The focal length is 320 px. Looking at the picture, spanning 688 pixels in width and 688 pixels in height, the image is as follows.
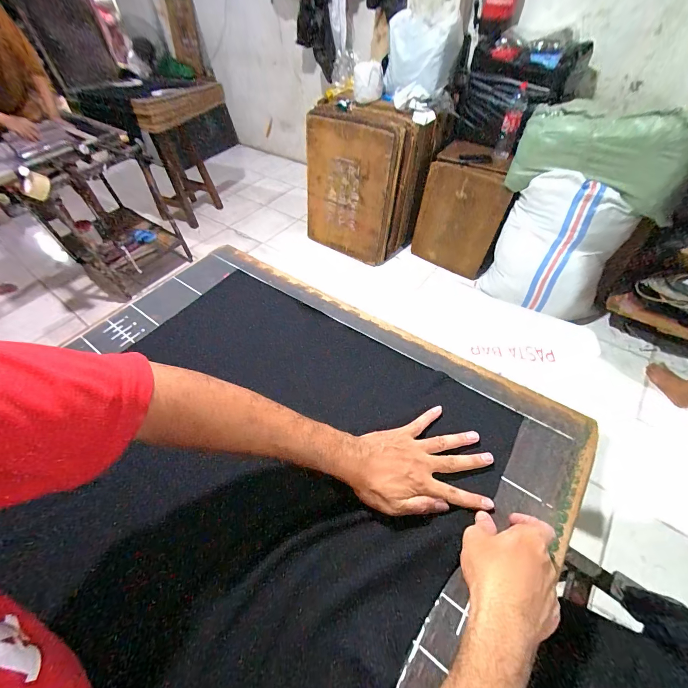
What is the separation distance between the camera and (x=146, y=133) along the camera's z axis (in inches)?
79.35

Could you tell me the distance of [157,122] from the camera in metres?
1.926

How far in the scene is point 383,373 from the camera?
526 mm

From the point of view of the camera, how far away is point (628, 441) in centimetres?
139.6

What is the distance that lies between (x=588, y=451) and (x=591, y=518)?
1119mm

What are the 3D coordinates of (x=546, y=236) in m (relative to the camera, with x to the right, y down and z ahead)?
(1.002, -0.531, 1.584)

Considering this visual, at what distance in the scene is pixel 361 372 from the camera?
53.7cm

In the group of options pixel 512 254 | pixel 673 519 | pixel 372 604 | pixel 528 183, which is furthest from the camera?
pixel 512 254

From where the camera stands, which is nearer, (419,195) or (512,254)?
(512,254)

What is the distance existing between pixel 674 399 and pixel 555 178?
3.777ft

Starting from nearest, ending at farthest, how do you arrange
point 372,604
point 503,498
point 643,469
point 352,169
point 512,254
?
point 372,604 < point 503,498 < point 643,469 < point 512,254 < point 352,169

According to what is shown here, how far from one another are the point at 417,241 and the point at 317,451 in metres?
2.238

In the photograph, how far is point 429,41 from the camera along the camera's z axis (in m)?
1.556

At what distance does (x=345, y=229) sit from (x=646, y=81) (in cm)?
164.5

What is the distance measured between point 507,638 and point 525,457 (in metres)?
0.239

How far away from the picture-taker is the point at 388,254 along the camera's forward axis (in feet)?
7.265

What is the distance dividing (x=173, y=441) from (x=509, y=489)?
39.1 cm

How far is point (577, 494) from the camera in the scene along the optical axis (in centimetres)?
38.7

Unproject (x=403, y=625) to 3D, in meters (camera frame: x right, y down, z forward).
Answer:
(0.061, 0.287, 0.327)

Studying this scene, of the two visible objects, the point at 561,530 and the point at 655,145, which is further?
the point at 655,145

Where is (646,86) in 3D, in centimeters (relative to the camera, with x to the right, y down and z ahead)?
(144.9, -123.5, 153.5)

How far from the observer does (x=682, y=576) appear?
98.5 cm
